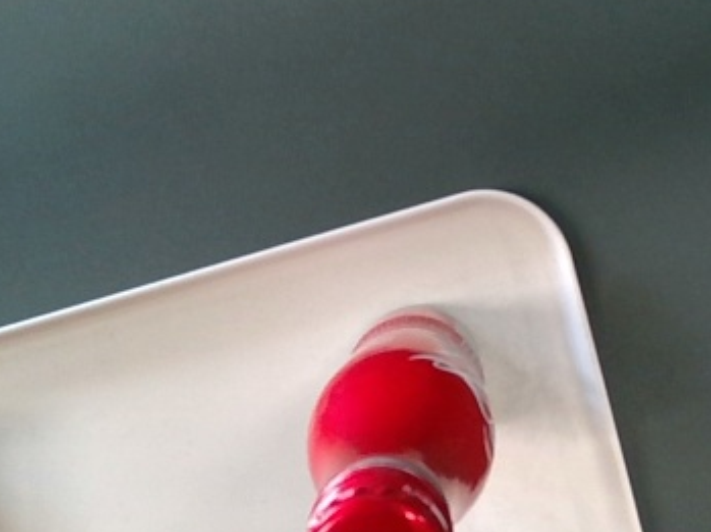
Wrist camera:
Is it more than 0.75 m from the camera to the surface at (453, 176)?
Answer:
nope
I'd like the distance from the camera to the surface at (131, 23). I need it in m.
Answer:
about 0.335 m
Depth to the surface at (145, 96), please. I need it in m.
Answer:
about 0.334 m
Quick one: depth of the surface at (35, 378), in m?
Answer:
about 0.343 m
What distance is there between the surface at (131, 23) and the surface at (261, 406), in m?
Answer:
about 0.165 m
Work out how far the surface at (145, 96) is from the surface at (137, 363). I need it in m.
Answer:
about 0.110 m
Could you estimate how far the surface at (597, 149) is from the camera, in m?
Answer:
about 0.302 m
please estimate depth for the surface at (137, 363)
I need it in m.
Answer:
about 0.335 m
